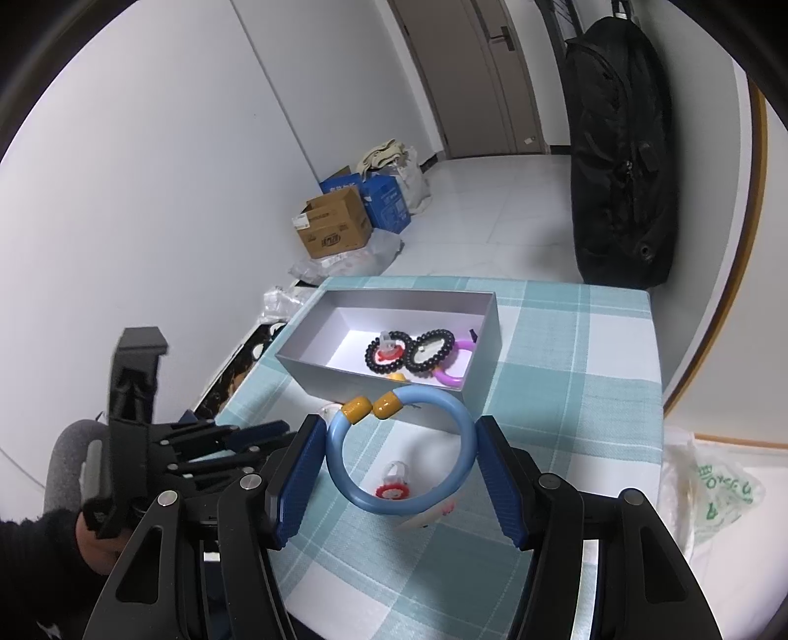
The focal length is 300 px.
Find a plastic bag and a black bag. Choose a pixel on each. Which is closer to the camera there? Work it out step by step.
Plastic bag: at (373, 258), depth: about 118.2 cm
Black bag: at (625, 198), depth: about 28.2 cm
Compare the depths: 28.2 < 118.2
Closer to the camera: black bag
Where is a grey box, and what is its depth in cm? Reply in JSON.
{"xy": [321, 354], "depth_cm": 32.2}
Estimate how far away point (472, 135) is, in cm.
198.4
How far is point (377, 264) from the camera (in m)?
1.197
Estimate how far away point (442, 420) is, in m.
0.220
